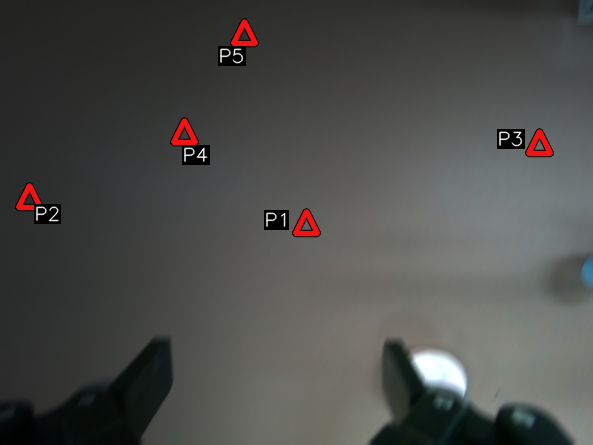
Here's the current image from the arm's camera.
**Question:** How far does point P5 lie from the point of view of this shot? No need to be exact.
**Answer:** 602 millimetres

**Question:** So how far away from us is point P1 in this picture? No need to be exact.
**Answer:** 621 millimetres

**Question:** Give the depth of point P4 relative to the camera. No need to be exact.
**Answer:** 612 millimetres

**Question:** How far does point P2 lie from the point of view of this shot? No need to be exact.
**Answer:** 619 millimetres

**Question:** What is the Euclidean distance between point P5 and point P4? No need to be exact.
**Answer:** 196 millimetres

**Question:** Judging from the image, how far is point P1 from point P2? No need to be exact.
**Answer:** 483 millimetres

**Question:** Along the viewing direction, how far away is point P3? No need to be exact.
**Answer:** 611 millimetres

